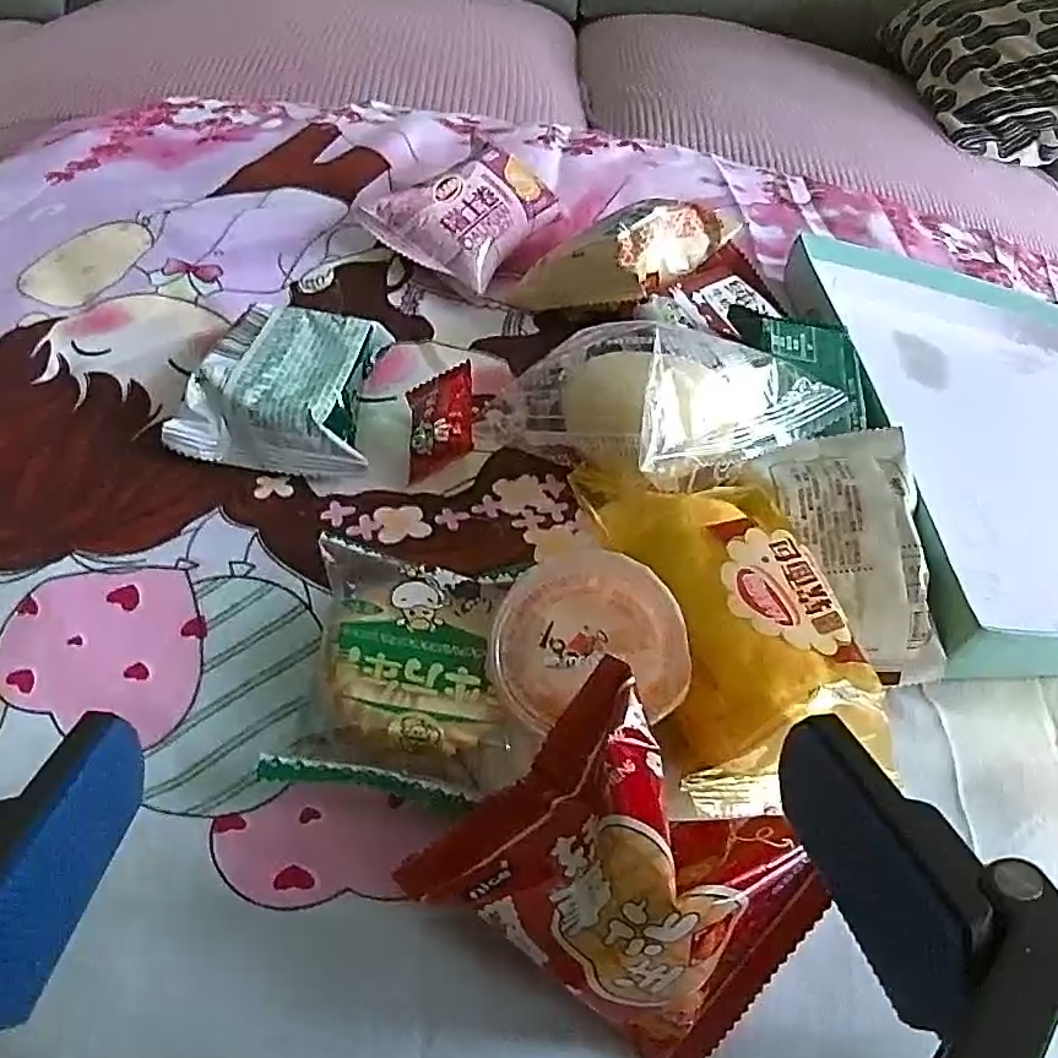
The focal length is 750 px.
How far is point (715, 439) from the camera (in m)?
0.210
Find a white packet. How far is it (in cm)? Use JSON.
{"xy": [857, 533], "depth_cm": 20.8}
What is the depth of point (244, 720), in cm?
18.5
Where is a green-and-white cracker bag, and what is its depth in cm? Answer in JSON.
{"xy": [406, 679], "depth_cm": 17.7}
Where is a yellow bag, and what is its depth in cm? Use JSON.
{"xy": [755, 631], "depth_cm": 16.7}
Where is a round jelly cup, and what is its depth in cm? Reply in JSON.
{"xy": [581, 644], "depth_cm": 17.5}
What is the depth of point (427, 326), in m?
0.296
